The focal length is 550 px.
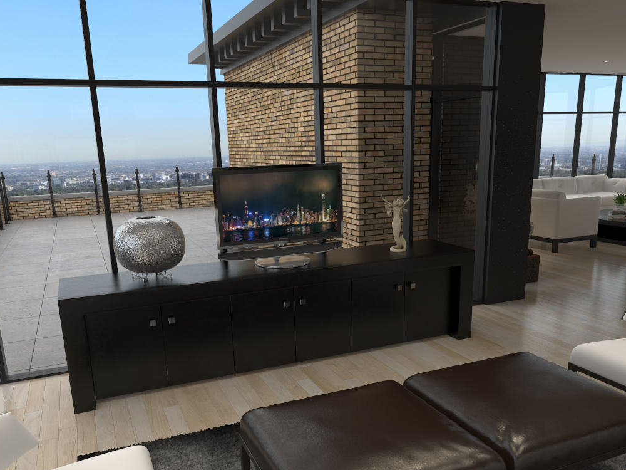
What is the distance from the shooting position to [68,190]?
391 centimetres

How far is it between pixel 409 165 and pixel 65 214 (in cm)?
281

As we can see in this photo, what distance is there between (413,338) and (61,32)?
333 cm

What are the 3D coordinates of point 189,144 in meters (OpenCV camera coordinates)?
(-0.92, -0.67, 4.20)

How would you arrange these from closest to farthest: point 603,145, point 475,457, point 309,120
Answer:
point 475,457, point 309,120, point 603,145

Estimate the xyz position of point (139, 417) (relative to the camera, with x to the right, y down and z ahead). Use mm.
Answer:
(-1058, 1112, 3284)

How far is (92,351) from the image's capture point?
343 centimetres

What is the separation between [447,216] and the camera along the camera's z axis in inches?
205

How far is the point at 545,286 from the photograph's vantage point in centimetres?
608

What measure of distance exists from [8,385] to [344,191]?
9.71ft

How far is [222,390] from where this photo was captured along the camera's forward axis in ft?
11.9

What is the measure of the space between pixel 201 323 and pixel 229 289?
308mm

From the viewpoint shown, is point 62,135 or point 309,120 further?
point 309,120

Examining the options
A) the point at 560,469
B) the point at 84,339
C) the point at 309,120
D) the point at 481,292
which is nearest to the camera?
the point at 560,469

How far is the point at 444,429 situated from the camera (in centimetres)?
214

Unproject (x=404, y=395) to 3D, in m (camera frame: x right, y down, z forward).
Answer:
(0.42, 0.73, 2.46)

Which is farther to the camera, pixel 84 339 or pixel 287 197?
pixel 287 197

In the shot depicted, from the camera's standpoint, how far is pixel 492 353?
415 cm

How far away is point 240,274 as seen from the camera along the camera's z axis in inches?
148

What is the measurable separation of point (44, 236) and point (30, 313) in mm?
559

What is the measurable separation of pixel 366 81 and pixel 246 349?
94.8 inches

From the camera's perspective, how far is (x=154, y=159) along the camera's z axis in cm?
411

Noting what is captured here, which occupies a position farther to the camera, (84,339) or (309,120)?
(309,120)
